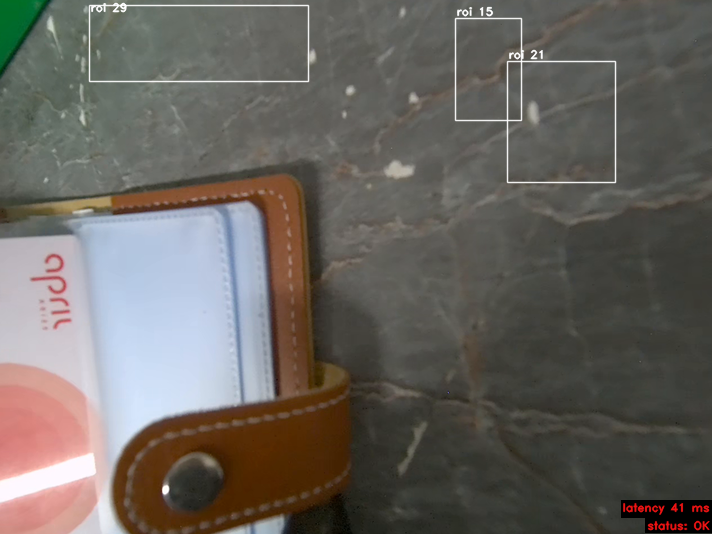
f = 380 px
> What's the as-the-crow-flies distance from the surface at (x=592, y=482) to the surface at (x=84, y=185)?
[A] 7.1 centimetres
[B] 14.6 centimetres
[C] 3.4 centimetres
[B] 14.6 centimetres
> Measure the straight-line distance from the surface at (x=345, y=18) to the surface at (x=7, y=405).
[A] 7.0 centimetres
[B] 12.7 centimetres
[B] 12.7 centimetres
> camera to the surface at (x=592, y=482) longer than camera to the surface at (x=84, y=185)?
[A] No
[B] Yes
[A] No
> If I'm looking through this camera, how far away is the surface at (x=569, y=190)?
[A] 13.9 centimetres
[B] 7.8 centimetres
[B] 7.8 centimetres
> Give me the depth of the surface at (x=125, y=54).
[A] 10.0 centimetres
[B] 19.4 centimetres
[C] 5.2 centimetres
[A] 10.0 centimetres
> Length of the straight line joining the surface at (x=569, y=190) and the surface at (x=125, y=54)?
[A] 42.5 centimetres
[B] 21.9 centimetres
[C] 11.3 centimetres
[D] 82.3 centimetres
[C] 11.3 centimetres
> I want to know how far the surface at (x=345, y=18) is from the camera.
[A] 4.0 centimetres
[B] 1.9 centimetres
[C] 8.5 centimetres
[C] 8.5 centimetres
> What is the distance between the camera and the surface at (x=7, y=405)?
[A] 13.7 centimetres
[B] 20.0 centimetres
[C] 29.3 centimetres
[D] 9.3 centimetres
[D] 9.3 centimetres
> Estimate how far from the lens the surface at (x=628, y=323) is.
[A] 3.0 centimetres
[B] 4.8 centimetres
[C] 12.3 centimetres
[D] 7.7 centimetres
[D] 7.7 centimetres
